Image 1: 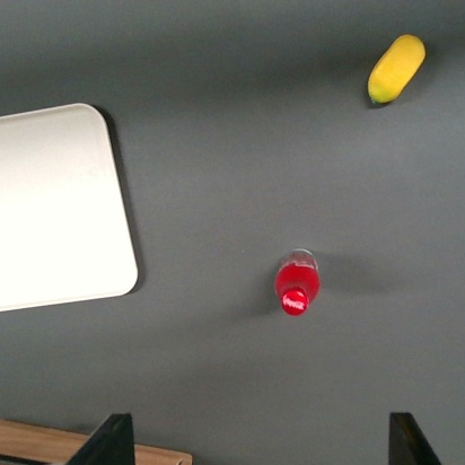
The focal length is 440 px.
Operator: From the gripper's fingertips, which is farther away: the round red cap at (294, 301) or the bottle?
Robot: bottle
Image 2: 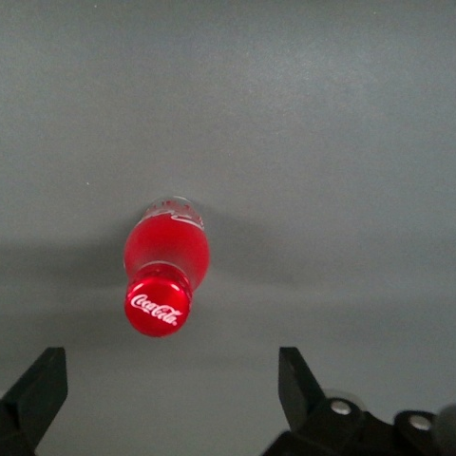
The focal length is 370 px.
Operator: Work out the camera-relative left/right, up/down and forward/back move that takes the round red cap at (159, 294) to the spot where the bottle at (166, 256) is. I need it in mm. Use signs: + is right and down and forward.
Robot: (1, -13, 32)
